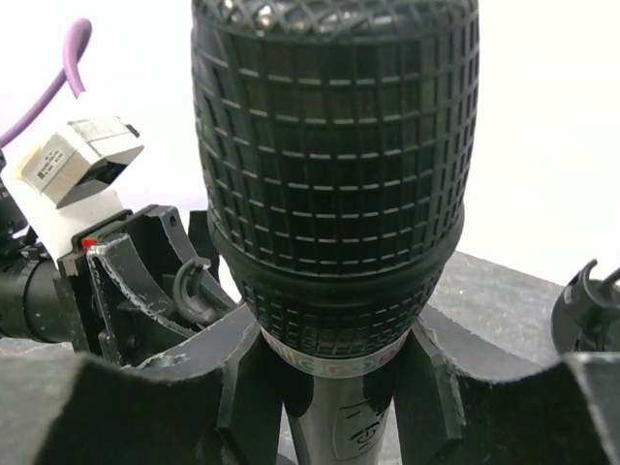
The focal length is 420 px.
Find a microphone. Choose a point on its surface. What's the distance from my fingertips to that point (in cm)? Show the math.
Where the fingertips would meet: at (338, 281), depth ≈ 15.0 cm
Microphone: at (337, 79), depth ≈ 4.9 cm
Ahead = object depth - fingertip depth = 4.9 - 15.0 = -10.1 cm
Right of the fingertips ≈ 0.1 cm
Down from the fingertips ≈ -3.5 cm
Total distance = sqrt(ahead^2 + right^2 + down^2) = sqrt((-10.1)^2 + 0.1^2 + (-3.5)^2) = 10.7 cm
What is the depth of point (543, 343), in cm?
53.4
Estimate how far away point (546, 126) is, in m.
0.635
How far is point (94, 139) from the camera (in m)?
0.201
